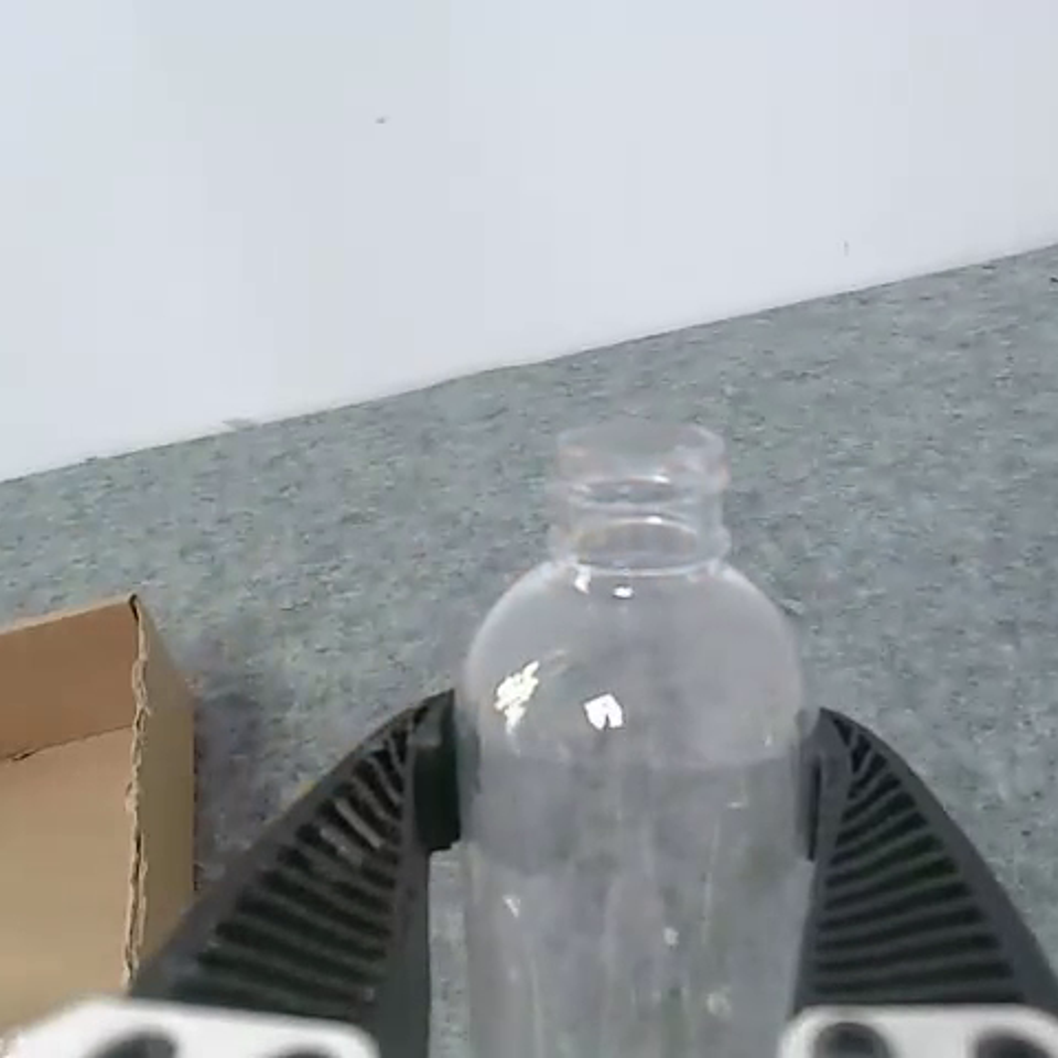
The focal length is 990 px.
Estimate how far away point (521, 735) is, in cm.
11.4
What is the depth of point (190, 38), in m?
0.383
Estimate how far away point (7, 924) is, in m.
0.291
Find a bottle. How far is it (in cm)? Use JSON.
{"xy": [633, 721], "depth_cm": 11.2}
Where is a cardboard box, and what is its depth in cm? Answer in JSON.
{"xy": [56, 717], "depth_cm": 32.9}
